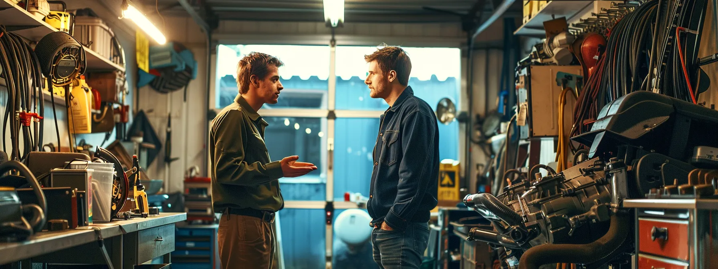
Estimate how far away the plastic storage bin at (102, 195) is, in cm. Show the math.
Edges: (101, 170), (101, 221)
Actual size ≈ 22.4 cm
Size in pixels = 221 - 170 = 51 px
Focal length ≈ 580 px
Depth = focal length · actual size / size in pixels = 580 · 22.4 / 51 = 254.7 cm
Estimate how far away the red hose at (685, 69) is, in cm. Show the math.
Edges: (693, 30), (693, 102)
Actual size ≈ 31.5 cm
Size in pixels = 102 - 30 = 72 px
Depth = focal length · actual size / size in pixels = 580 · 31.5 / 72 = 253.8 cm
